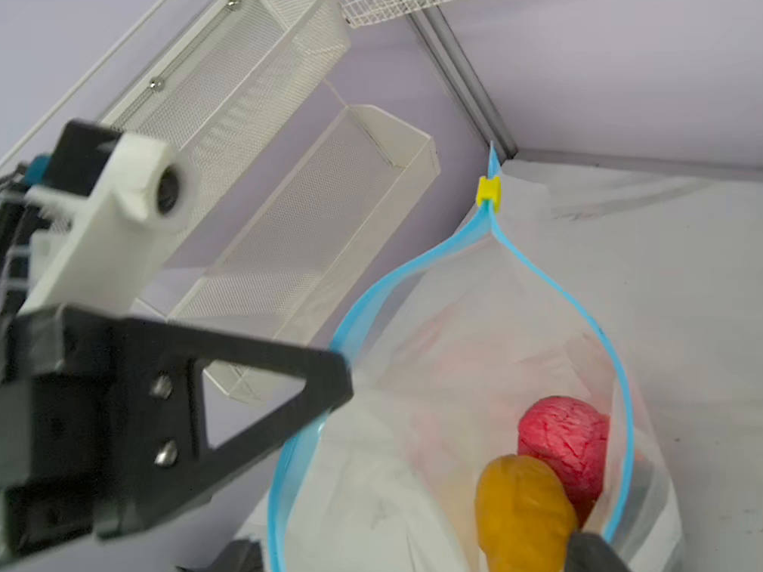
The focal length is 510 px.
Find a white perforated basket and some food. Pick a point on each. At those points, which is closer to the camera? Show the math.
White perforated basket: pixel (274, 287), depth ≈ 62.4 cm
Food: pixel (526, 517), depth ≈ 30.5 cm
Comparison: 30.5 < 62.4
Closer: food
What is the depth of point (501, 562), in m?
0.305
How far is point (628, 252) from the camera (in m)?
0.538
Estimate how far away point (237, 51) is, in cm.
54.3
